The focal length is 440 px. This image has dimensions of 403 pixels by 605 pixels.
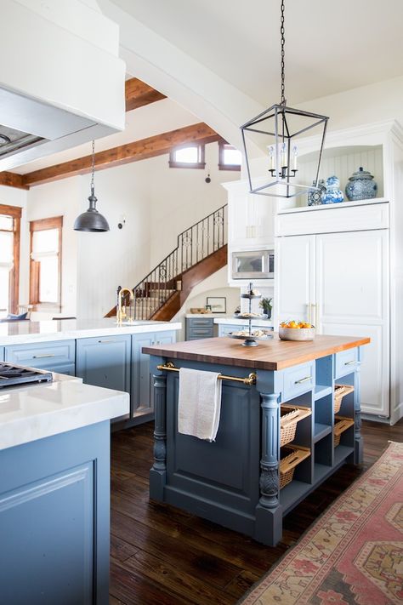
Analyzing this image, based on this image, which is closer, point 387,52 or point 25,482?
point 25,482

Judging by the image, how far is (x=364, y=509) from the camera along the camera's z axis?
2.46 metres

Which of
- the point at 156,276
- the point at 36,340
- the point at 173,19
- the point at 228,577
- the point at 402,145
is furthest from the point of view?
the point at 156,276

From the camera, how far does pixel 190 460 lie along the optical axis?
8.04 feet

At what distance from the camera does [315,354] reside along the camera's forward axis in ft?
7.95

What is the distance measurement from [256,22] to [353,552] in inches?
160

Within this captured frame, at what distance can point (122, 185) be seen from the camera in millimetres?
9008

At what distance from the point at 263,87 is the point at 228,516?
462 cm

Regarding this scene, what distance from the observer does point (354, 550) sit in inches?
80.4

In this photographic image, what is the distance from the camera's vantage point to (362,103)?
4.93m

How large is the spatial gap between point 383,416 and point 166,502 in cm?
263

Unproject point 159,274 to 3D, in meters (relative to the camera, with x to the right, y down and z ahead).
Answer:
(-0.89, -0.59, 9.22)

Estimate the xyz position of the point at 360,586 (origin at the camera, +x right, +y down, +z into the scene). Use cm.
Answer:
(65, 116, 179)

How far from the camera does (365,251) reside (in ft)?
14.2

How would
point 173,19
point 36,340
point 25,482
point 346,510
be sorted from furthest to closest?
point 173,19 > point 36,340 > point 346,510 > point 25,482

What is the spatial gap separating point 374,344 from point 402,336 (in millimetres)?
559

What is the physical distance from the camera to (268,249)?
534cm

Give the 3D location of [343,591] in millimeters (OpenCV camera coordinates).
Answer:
(572, 1161, 1752)

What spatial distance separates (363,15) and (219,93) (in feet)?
5.42

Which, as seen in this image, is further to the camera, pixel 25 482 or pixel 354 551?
pixel 354 551

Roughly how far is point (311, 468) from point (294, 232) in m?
2.88

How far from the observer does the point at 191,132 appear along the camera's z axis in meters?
6.47

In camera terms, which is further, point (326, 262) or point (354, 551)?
point (326, 262)
